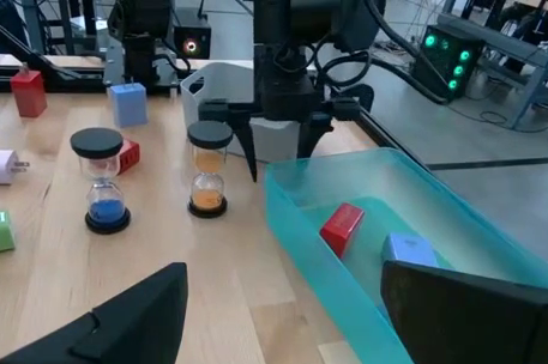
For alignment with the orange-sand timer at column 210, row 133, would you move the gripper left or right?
left
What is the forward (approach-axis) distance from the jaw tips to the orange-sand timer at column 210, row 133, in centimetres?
30.1cm
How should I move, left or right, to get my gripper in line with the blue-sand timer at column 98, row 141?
left
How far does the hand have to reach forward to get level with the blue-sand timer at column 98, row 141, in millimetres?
259mm
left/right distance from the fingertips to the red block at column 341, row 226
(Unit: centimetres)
7.5cm right
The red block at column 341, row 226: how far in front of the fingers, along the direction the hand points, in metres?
0.255m
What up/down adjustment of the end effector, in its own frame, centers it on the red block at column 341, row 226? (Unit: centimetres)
9.0cm down
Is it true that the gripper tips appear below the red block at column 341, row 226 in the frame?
yes
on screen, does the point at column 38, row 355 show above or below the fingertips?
below
